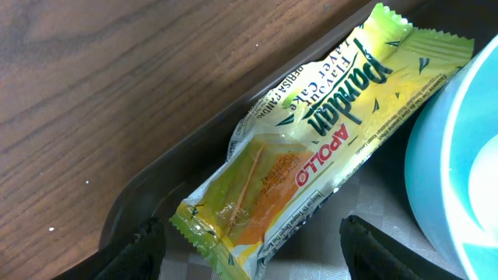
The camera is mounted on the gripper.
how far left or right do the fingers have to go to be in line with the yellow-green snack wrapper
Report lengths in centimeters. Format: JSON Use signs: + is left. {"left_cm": -2.9}
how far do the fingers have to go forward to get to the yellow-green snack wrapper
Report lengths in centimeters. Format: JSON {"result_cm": 3.3}
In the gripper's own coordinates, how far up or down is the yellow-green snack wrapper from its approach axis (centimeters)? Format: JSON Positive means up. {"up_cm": 2.7}
